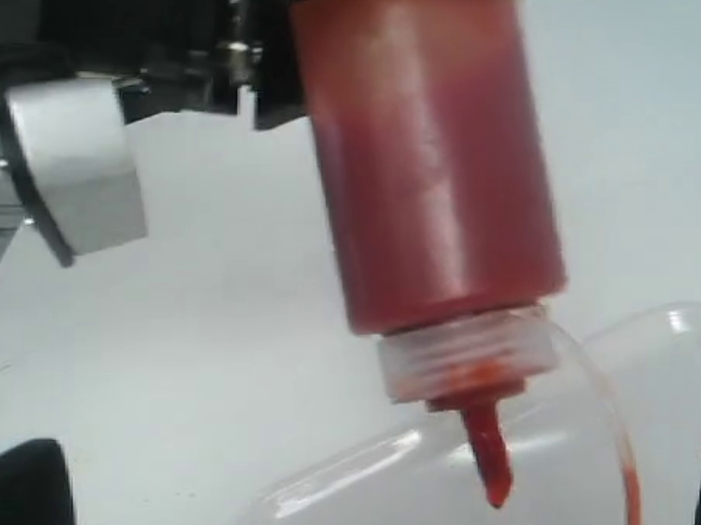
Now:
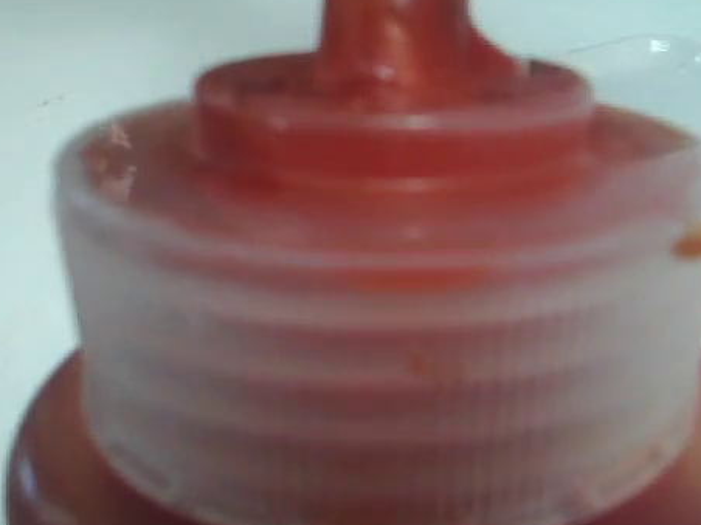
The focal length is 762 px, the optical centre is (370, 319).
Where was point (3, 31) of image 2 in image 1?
[30, 373]
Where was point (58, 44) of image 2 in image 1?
[76, 384]
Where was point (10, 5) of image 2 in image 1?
[39, 336]
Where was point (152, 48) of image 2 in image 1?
[161, 378]
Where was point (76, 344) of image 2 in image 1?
out of view
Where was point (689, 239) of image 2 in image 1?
out of view
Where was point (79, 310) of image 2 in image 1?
out of view
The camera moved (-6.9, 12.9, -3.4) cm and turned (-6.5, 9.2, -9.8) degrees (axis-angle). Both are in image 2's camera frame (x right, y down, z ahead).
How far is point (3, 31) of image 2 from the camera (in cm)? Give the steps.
Same point in image 1: (30, 373)
Lens distortion: small
Without the rotation = (30, 373) rotated by (6.5, -9.2, 9.8) degrees = (-127, 212)
Shift in y = 212 − 31 = 181 px
Pixels from centre = 212 − 319 = -107 px
Depth = (focal length × move down − pixels from centre × move ahead) / shift = (762 × 12.9 − (-107) × (-3.4)) / 181 = (9829.8 − 363.8) / 181 = 9466 / 181 = 52.3 cm
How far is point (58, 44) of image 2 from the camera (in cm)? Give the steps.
Same point in image 1: (76, 384)
Lens distortion: small
Without the rotation = (76, 384) rotated by (6.5, -9.2, 9.8) degrees = (-75, 233)
Shift in y = 233 − 44 = 189 px
Pixels from centre = 233 − 319 = -86 px
Depth = (focal length × move down − pixels from centre × move ahead) / shift = (762 × 12.9 − (-86) × (-3.4)) / 189 = (9829.8 − 292.4) / 189 = 9537.4 / 189 = 50.5 cm
